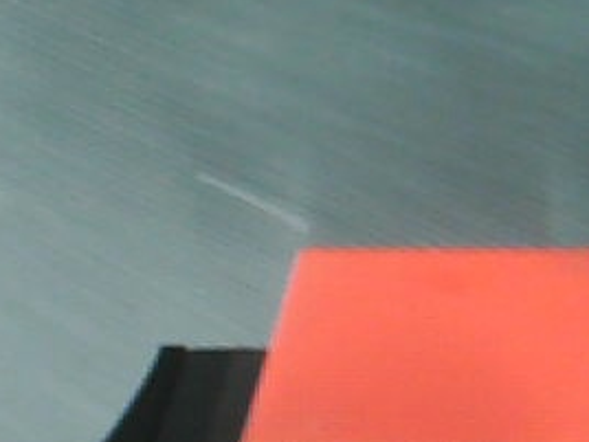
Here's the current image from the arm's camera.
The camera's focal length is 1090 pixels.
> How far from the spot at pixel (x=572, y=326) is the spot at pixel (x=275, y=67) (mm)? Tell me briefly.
About 58 millimetres.
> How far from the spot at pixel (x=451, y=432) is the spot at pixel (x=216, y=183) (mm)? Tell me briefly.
About 67 millimetres.
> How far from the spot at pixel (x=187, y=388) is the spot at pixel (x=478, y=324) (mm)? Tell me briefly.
About 27 millimetres.
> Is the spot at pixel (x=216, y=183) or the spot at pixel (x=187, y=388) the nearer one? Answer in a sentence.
That's the spot at pixel (x=187, y=388).
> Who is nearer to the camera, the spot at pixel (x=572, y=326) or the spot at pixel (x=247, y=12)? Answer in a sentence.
The spot at pixel (x=572, y=326) sits closer.
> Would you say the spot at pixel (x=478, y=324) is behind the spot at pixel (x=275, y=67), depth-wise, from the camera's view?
no
